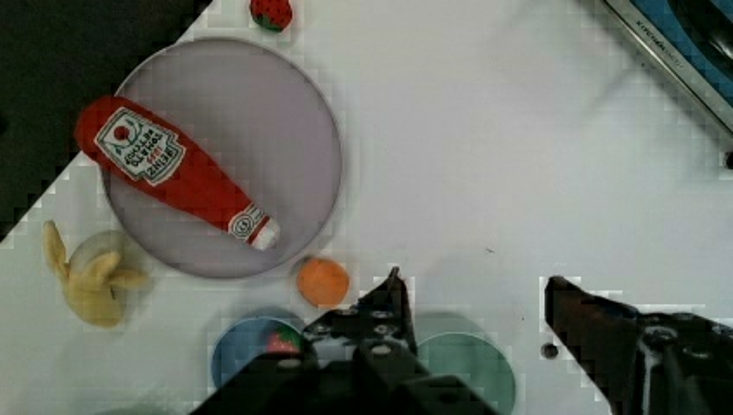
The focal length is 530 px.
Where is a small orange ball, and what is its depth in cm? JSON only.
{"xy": [322, 280], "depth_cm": 55.3}
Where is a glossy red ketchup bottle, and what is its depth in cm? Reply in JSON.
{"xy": [173, 173], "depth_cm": 50.5}
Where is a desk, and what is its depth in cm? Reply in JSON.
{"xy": [483, 173], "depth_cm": 57.7}
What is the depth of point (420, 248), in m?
0.574
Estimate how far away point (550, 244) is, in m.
0.578
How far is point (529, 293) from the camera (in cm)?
57.6
